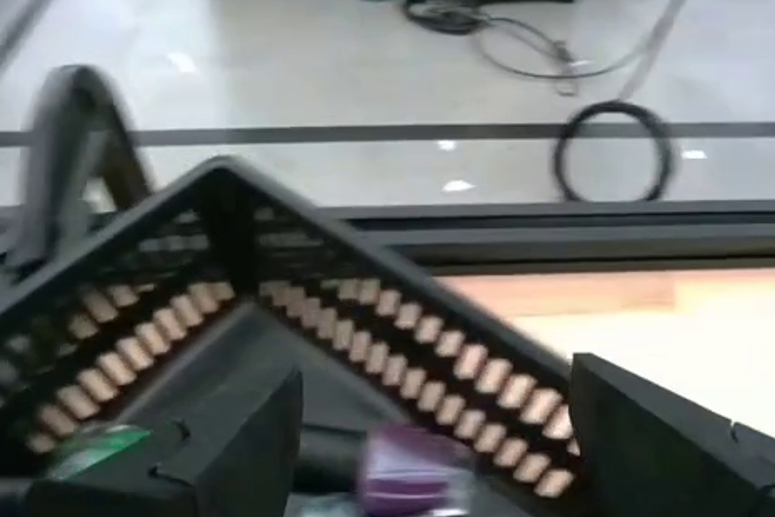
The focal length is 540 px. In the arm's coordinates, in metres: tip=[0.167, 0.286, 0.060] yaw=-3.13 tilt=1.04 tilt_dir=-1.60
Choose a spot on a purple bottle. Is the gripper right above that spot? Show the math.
Purple bottle: pixel (414, 471)
Spot straight below the gripper: (410, 457)
Error right in the picture ≈ 0.001 m
Error up in the picture ≈ -0.004 m
Picture right, in the arm's axes = (cos(yaw), sin(yaw)) = (cos(-3.13), sin(-3.13)) = (-1.000, -0.012)
Picture up, in the arm's axes = (-sin(yaw), cos(yaw)) = (0.012, -1.000)
Move = error right × picture right + error up × picture up = 0.001 × (-1.000, -0.012) + (-0.004) × (0.012, -1.000) = (-0.001, 0.004) m
Goal = tip + move = (0.167, 0.286) + (-0.001, 0.004) = (0.166, 0.290) m
Length of the move = √((-0.001)² + 0.004²) = 0.004 m
Lined up (within 0.02 m)? 0.004 < 0.02, so yes
